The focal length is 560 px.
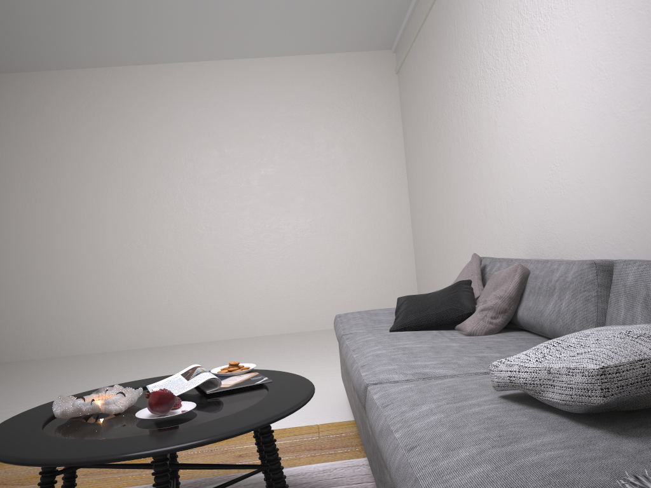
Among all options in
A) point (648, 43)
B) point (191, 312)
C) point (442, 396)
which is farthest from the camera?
point (191, 312)

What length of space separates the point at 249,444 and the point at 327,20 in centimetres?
441

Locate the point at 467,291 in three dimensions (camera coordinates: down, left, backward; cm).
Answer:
(23, -58, -275)

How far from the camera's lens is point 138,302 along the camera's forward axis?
20.9 feet

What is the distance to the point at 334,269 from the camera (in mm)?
6562

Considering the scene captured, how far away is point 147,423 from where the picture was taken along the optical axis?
1548 mm

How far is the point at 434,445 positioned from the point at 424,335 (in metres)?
1.34

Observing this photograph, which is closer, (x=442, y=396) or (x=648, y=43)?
(x=442, y=396)

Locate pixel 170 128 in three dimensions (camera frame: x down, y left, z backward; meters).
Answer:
(-1.33, 2.04, -6.44)

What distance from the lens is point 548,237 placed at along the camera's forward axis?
3.01 m

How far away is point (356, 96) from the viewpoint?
663 cm

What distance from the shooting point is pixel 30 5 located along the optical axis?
4807 mm

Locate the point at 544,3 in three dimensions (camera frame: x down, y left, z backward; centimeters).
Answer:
(-121, -98, -282)

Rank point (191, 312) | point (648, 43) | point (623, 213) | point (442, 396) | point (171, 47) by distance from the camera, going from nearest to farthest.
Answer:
point (442, 396) < point (648, 43) < point (623, 213) < point (171, 47) < point (191, 312)

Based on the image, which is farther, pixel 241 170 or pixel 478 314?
pixel 241 170

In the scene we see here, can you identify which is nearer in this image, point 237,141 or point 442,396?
point 442,396

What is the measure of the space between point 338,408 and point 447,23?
3.12m

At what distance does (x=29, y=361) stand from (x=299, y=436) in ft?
15.7

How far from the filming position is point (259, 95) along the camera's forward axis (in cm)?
653

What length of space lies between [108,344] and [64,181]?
6.24ft

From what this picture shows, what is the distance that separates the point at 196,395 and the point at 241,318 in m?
4.70

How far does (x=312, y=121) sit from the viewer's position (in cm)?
658

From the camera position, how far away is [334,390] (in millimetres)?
3572
